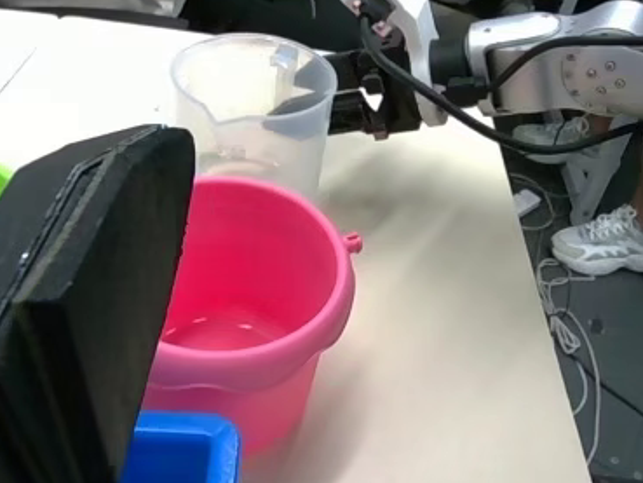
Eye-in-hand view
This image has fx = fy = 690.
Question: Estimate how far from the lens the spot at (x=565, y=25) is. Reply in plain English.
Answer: The depth of the spot at (x=565, y=25) is 398 millimetres.

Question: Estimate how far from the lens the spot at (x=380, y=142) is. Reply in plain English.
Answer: The depth of the spot at (x=380, y=142) is 550 millimetres.

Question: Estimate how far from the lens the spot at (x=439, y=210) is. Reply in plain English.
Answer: The depth of the spot at (x=439, y=210) is 493 millimetres.

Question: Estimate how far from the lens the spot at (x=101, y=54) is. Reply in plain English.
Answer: The depth of the spot at (x=101, y=54) is 623 millimetres.

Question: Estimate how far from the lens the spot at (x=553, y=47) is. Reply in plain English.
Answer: The depth of the spot at (x=553, y=47) is 384 millimetres.

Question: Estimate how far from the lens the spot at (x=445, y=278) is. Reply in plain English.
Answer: The depth of the spot at (x=445, y=278) is 442 millimetres.

